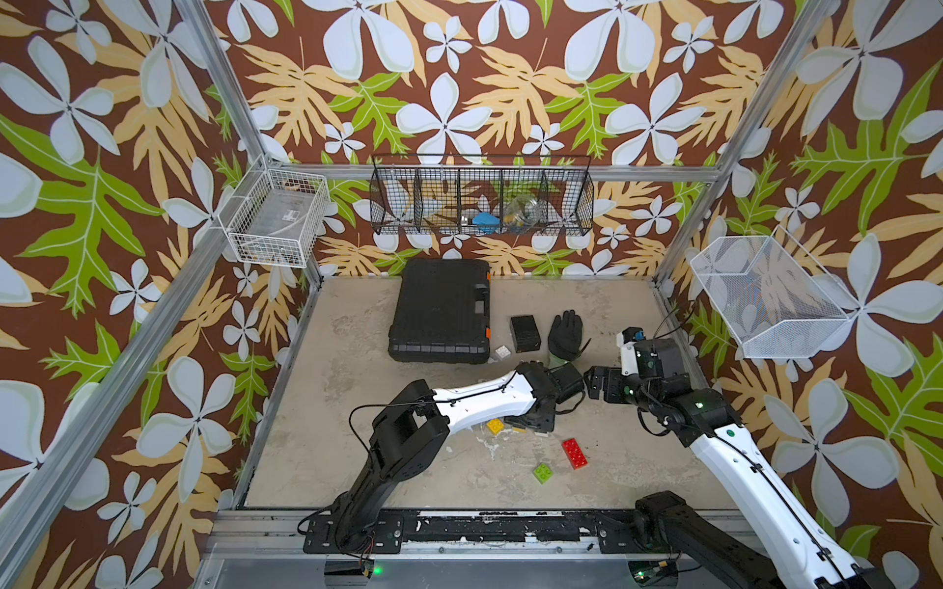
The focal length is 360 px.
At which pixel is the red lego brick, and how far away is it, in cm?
(576, 457), 84.5 cm
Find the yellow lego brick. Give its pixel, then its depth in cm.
(495, 426), 88.8 cm
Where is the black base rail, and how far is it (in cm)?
(611, 531), 75.2 cm
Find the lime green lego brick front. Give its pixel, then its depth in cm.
(542, 474), 81.9 cm
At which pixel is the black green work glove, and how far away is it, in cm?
(565, 333), 107.1 cm
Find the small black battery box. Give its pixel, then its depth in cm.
(527, 337), 101.8 cm
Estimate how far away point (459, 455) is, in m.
0.86
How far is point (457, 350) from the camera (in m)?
0.96
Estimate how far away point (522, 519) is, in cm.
77.6
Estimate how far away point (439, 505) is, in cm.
79.5
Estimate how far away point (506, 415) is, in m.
0.59
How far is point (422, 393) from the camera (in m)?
0.51
